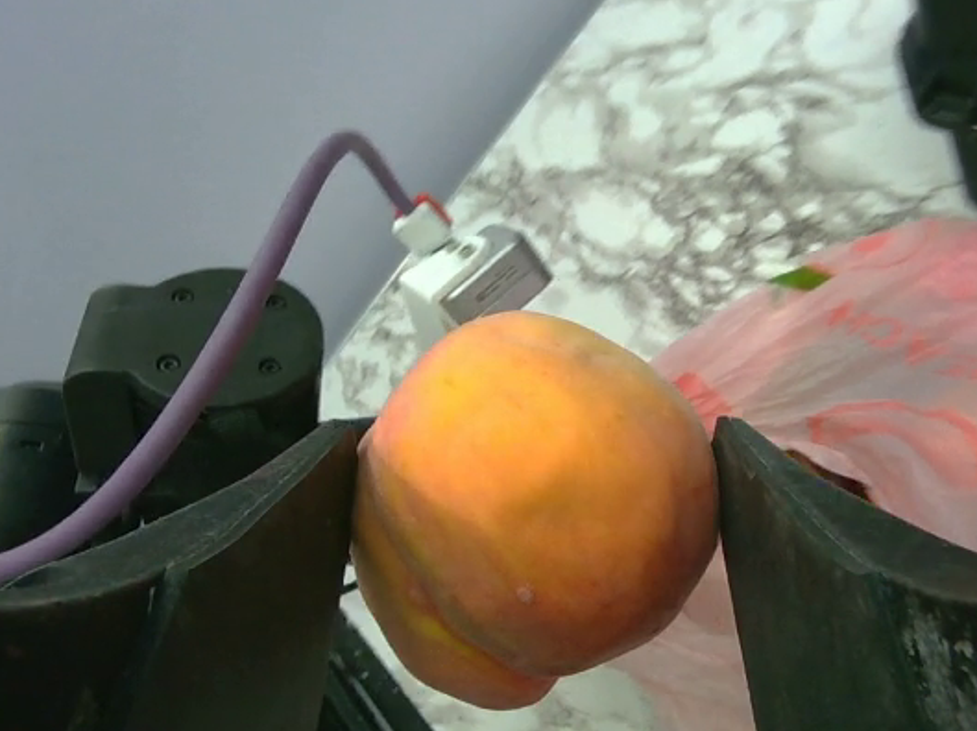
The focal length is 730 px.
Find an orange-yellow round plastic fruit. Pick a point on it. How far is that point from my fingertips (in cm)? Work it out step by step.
Where the fingertips would meet: at (540, 439), depth ~ 14.9 cm
Orange-yellow round plastic fruit: at (529, 506), depth ~ 11.5 cm
Forward = object depth - fingertip depth = 11.5 - 14.9 = -3.4 cm
Right of the fingertips ~ 0.0 cm
Down from the fingertips ~ 0.6 cm
Distance = sqrt(forward**2 + right**2 + down**2) = sqrt((-3.4)**2 + 0.0**2 + 0.6**2) = 3.5 cm
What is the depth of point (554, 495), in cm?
11.6
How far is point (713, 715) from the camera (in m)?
0.305
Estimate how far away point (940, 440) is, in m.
0.241
